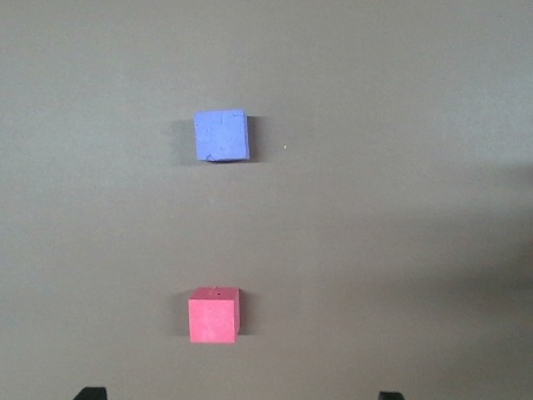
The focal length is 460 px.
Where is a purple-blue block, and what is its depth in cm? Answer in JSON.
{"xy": [220, 136], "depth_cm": 56.3}
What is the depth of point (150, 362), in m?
0.675
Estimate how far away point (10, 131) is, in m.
0.627
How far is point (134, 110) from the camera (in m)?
0.617
